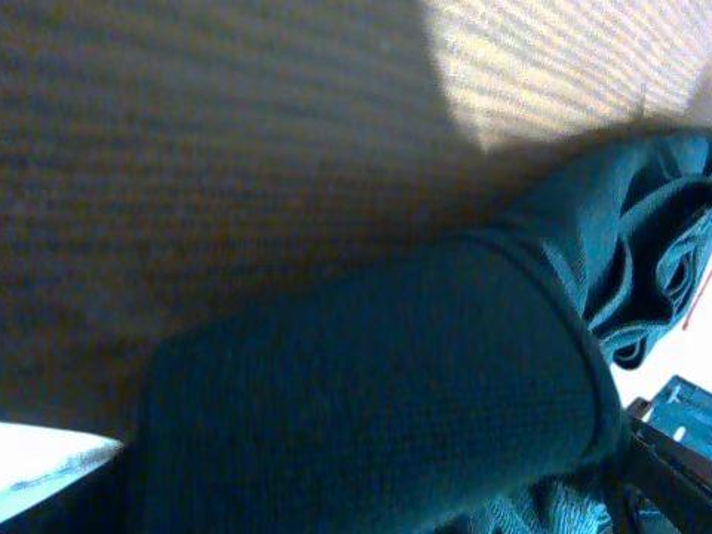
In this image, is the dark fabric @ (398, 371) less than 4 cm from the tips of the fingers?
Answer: Yes
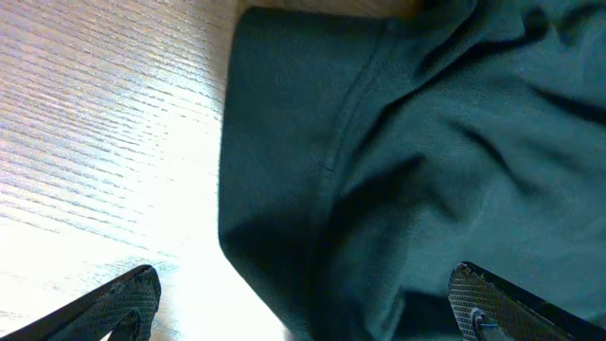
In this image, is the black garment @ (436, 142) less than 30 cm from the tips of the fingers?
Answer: Yes
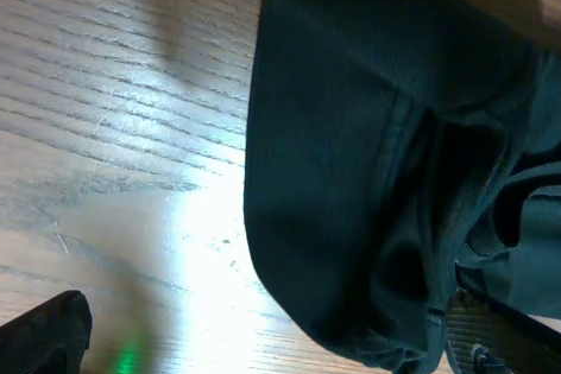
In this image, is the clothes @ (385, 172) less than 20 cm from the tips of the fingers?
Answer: Yes
